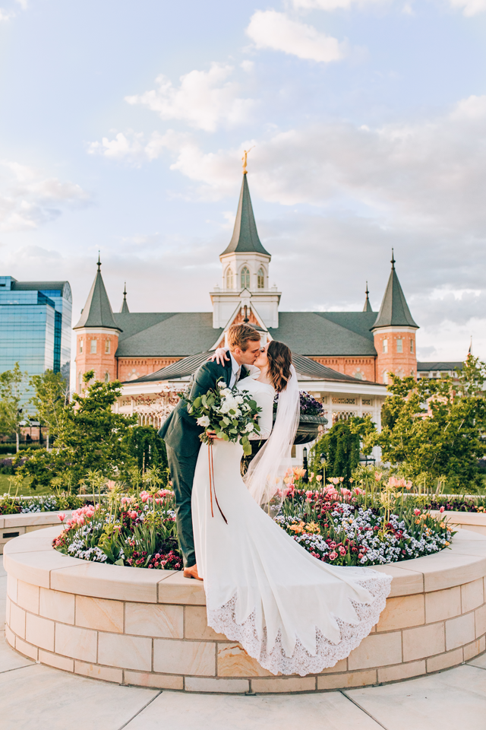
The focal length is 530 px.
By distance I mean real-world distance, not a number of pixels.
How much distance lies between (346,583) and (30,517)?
20.2 ft

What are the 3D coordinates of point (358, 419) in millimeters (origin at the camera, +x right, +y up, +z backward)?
(3410, -1609, -15570)

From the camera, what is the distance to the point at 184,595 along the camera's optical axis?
3.76m

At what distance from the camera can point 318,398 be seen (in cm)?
2045

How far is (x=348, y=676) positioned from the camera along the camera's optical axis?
12.4 ft

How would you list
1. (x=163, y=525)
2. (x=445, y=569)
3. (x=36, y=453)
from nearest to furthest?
(x=445, y=569) < (x=163, y=525) < (x=36, y=453)

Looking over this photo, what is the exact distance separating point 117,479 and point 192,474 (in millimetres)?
7278

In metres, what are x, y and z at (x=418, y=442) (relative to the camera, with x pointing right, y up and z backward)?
(3.80, -1.69, -11.41)

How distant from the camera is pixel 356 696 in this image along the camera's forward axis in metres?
3.63

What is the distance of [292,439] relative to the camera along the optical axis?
4.71 meters

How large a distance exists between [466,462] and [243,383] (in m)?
8.93

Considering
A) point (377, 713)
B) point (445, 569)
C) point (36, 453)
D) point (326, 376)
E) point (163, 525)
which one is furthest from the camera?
point (326, 376)

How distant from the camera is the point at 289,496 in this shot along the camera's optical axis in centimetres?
629

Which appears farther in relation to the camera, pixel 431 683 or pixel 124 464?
pixel 124 464

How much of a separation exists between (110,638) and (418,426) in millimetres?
8822

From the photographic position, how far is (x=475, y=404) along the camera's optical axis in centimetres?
1127

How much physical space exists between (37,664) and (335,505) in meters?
3.16

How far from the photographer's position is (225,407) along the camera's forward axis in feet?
12.2

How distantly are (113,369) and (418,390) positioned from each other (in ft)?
129

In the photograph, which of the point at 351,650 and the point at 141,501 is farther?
the point at 141,501

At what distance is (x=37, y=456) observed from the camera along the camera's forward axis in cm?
999

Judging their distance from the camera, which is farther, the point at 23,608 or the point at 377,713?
the point at 23,608

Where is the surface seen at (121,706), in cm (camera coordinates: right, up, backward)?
(-80, -226, -349)
